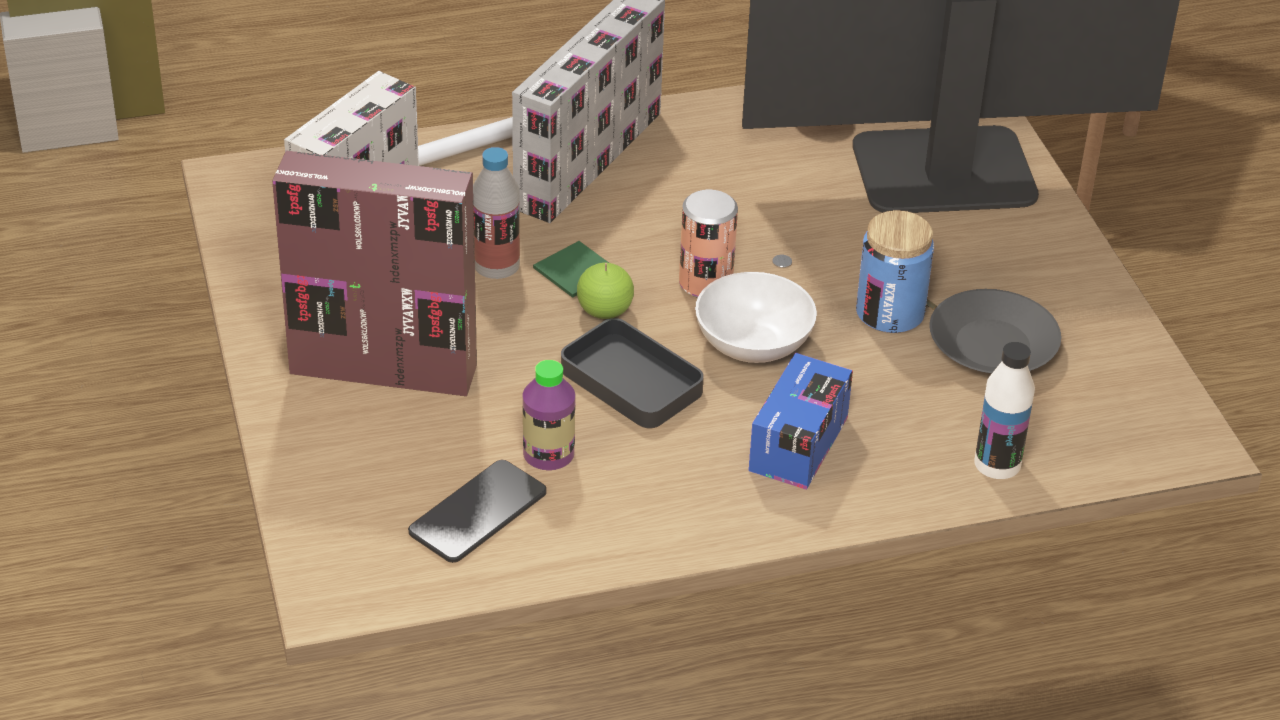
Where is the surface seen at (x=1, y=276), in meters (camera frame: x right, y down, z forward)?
(-1.140, -0.149, 4.344)

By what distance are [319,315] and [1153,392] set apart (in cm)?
97.1

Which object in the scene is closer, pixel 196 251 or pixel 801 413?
pixel 801 413

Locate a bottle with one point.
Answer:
(496,217)

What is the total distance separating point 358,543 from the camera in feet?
8.599

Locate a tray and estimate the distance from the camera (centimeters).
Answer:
[632, 373], 283.7 centimeters

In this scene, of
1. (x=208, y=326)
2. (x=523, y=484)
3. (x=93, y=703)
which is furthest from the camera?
(x=208, y=326)

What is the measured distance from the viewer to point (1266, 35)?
16.548 feet

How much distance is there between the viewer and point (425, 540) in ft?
8.582

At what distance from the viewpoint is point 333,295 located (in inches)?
107.60

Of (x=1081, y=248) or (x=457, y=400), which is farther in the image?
(x=1081, y=248)

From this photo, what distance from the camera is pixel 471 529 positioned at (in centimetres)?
263.0

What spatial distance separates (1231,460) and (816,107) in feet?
2.269

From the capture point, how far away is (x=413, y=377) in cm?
279.6

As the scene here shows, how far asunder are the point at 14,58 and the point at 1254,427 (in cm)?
232.2

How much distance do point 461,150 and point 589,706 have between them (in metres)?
0.937

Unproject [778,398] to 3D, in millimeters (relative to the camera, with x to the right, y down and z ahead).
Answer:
(154, 43, 2705)

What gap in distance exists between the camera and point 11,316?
13.984 ft

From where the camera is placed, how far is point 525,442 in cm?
270.7
